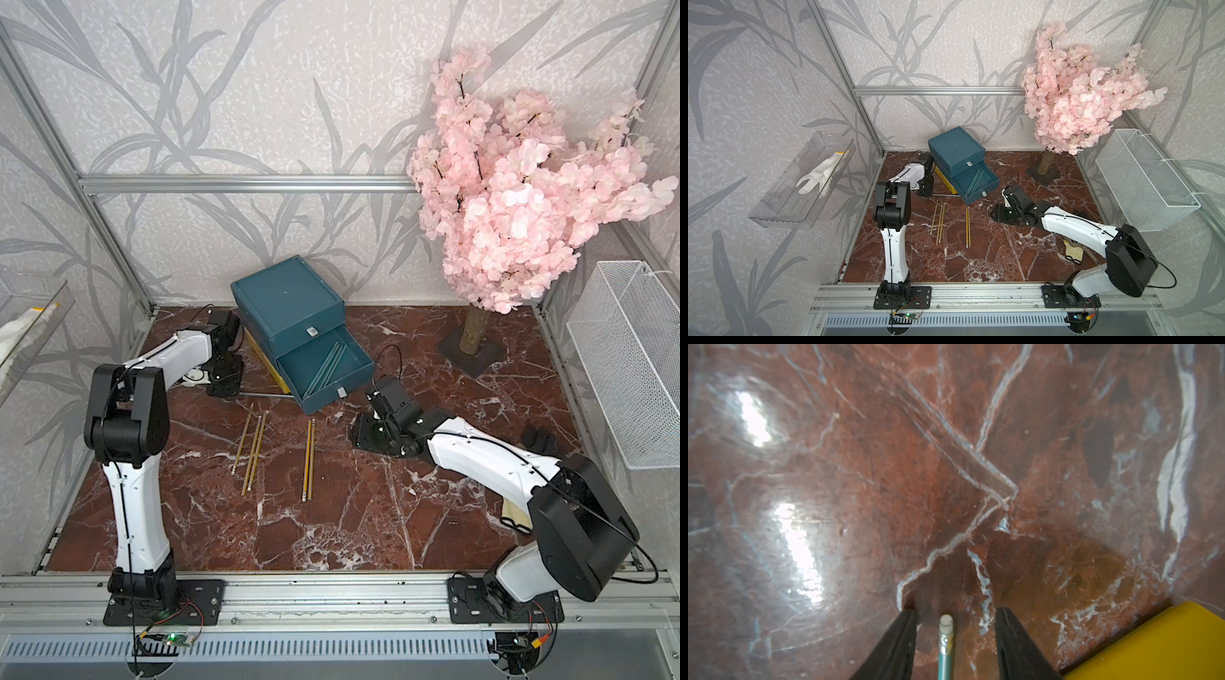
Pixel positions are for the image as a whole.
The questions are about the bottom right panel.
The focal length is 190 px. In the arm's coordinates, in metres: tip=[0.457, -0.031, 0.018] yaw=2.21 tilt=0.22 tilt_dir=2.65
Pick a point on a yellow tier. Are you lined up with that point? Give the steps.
Yellow tier: at (1153, 640)
Spot straight below the gripper: (953, 609)
Offset right in the image ≈ 0.124 m
Offset up in the image ≈ -0.034 m
Image right, in the arm's axes = (cos(yaw), sin(yaw)) = (cos(2.21), sin(2.21)) = (-0.597, 0.803)
Image up, in the arm's axes = (-sin(yaw), cos(yaw)) = (-0.803, -0.597)
Move = offset right × image right + offset up × image up = 0.124 × (-0.597, 0.803) + (-0.034) × (-0.803, -0.597) = (-0.047, 0.120) m
New position = tip + move = (0.457, -0.031) + (-0.047, 0.120) = (0.410, 0.089) m
Length of the move = √((-0.047)² + 0.120²) = 0.129 m
Lined up (within 0.02 m)? 0.129 ≥ 0.02, so no
